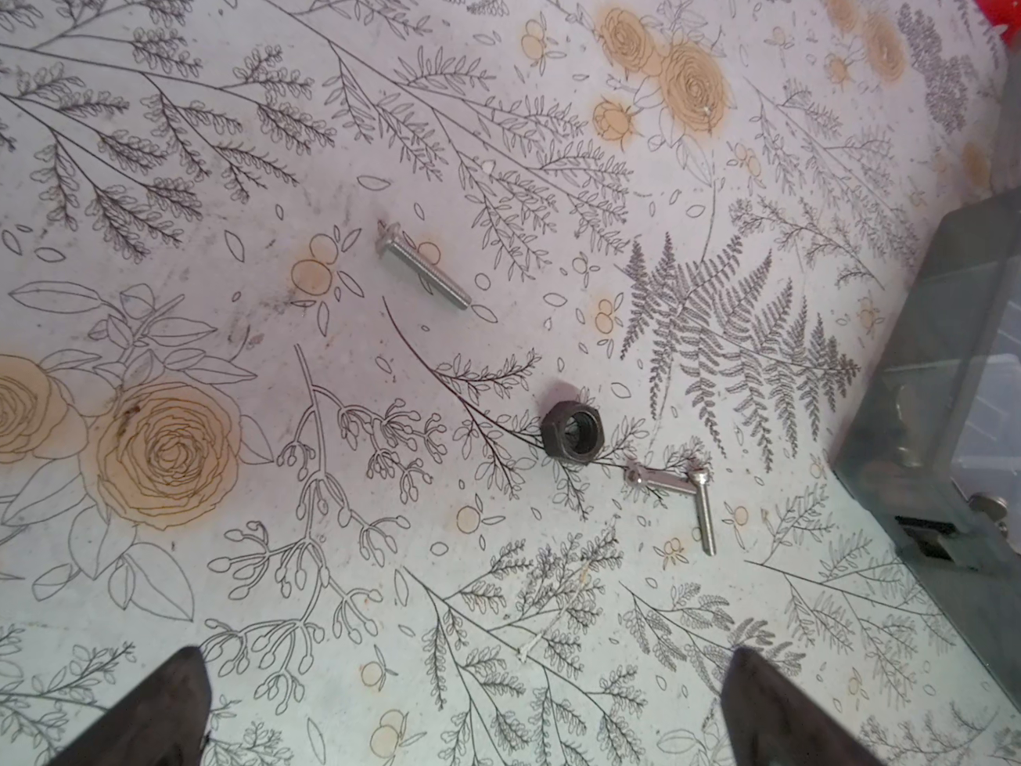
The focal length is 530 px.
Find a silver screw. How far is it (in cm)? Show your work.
Pixel: (393, 243)
Edges: (383, 233), (458, 308)
Span in pixels = √((458 − 383)² + (308 − 233)²) = 106 px
Actual span ≈ 3.6 cm
Depth = focal length × actual span ÷ span in pixels = 530 × 3.6 ÷ 106 = 18.0 cm
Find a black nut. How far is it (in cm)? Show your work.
Pixel: (571, 428)
Edges: (541, 421), (603, 441)
Span in pixels = √((603 − 541)² + (441 − 421)²) = 65 px
Actual span ≈ 2.5 cm
Depth = focal length × actual span ÷ span in pixels = 530 × 2.5 ÷ 65 = 20.4 cm
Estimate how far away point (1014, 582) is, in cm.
23.2
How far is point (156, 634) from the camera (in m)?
0.147
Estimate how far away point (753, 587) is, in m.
0.234
